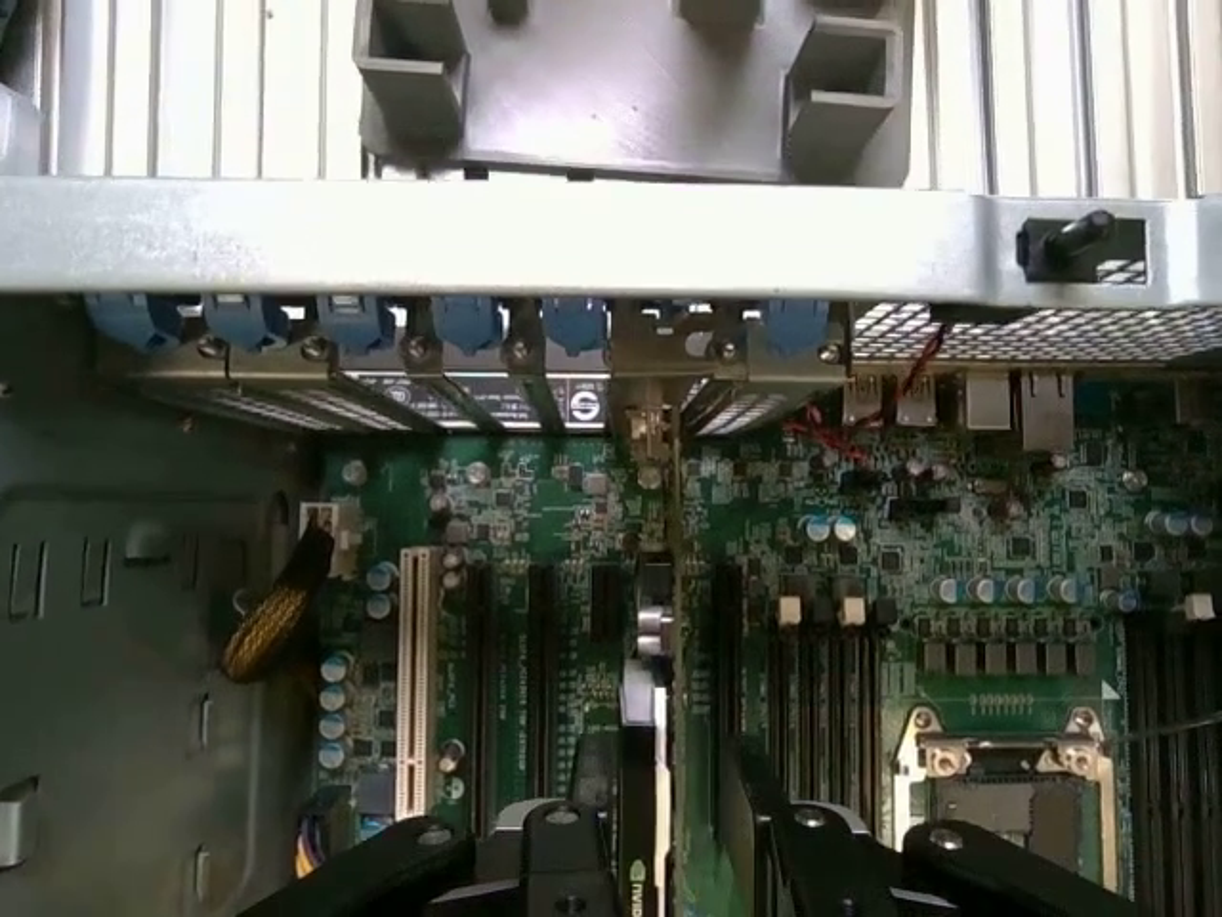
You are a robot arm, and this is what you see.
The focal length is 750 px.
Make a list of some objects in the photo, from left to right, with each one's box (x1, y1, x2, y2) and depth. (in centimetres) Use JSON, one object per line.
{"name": "blue plastic clip", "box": [86, 294, 183, 353], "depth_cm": 13.5}
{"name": "blue plastic clip", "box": [202, 294, 290, 352], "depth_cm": 13.6}
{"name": "blue plastic clip", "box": [317, 296, 395, 355], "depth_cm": 13.6}
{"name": "green computer motherboard", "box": [319, 380, 1222, 915], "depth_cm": 25.4}
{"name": "gray plastic bracket", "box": [353, 0, 470, 151], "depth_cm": 26.6}
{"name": "beige expansion slot", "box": [395, 548, 441, 820], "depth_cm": 24.1}
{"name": "blue plastic clip", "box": [432, 296, 502, 355], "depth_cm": 13.6}
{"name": "black RAM slot", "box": [466, 564, 500, 837], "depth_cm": 25.1}
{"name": "black RAM slot", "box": [525, 565, 561, 799], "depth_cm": 25.1}
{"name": "blue plastic clip", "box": [542, 298, 607, 357], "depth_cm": 13.8}
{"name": "black RAM slot", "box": [590, 564, 624, 646], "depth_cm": 25.2}
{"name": "black RAM slot", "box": [708, 562, 745, 812], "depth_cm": 24.8}
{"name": "blue plastic clip", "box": [762, 300, 829, 357], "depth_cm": 13.9}
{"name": "black RAM slot", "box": [768, 627, 792, 789], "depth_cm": 24.9}
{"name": "gray plastic bracket", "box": [783, 15, 905, 183], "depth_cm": 26.5}
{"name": "red wire", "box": [785, 325, 951, 462], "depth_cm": 24.7}
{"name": "black RAM slot", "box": [1127, 615, 1222, 917], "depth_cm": 25.4}

